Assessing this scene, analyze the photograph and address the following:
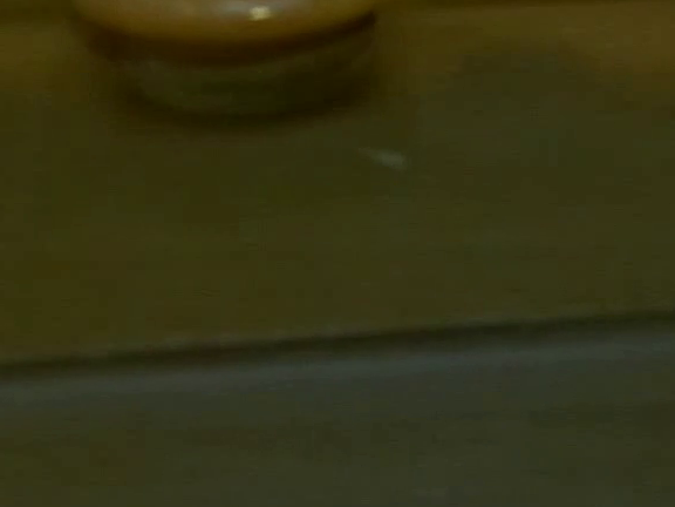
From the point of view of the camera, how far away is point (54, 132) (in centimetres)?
10.2

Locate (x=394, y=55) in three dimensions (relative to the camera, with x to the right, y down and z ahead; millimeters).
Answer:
(7, -26, 112)

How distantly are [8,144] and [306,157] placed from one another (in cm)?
3.5

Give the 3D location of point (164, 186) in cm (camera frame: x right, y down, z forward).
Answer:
(-1.9, -0.7, 9.4)

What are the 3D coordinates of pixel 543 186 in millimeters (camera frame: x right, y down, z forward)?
(22, -7, 94)

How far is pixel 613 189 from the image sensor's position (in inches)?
3.65

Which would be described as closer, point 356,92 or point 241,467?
point 241,467

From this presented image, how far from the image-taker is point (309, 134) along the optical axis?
0.10 m

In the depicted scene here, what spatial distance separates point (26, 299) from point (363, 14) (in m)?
0.05

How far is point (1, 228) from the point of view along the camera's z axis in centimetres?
9.0

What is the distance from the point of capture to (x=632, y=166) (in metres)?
0.10

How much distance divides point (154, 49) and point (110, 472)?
4.8 centimetres

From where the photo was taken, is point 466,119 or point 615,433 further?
point 466,119

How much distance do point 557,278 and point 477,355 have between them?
12mm

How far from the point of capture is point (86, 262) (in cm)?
8.6

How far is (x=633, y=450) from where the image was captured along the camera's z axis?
7.6 centimetres

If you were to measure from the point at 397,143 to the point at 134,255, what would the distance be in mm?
33

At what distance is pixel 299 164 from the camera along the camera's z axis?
0.10m

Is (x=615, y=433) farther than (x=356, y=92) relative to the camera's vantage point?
No

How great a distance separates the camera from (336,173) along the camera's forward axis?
0.314 feet
